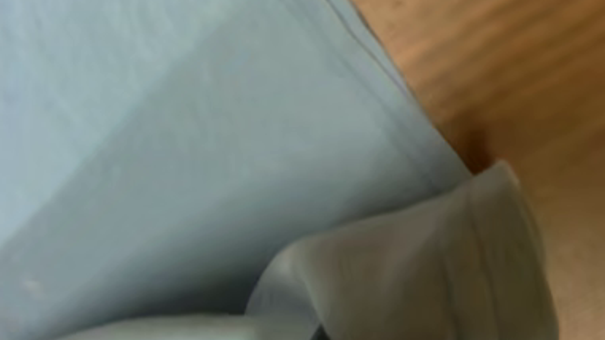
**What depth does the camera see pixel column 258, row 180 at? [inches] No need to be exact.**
Approx. 9 in.

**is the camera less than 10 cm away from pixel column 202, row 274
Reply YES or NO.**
NO.

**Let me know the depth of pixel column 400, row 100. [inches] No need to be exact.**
Approx. 8 in.

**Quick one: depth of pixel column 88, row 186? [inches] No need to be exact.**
Approx. 10 in.

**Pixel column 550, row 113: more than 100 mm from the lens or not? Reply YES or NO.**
YES.

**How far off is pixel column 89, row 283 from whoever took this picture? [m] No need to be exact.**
Approx. 0.26 m.

